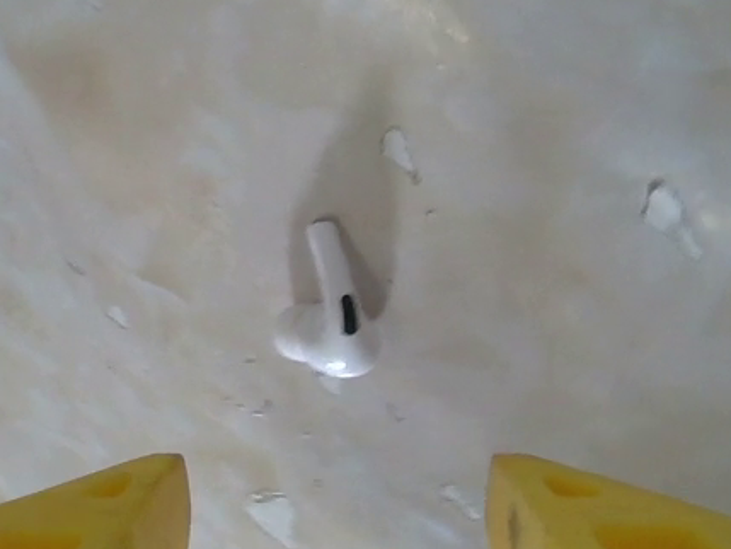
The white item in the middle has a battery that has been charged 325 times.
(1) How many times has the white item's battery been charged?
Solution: 325 times
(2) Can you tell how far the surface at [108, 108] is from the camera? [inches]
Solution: 5.8
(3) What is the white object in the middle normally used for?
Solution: Listening to audio
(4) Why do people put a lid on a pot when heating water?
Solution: A lid keeps the heat in, so the water boils sooner.
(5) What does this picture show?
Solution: A single white wireless earbud lies on a pale, mottled surface with yellow gripper fingers at the bottom corners.
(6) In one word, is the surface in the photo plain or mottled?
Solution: Mottled
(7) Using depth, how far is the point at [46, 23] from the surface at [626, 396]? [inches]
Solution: 5.8
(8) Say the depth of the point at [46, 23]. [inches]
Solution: 5.7
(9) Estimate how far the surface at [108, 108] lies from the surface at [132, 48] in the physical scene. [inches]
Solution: 0.6
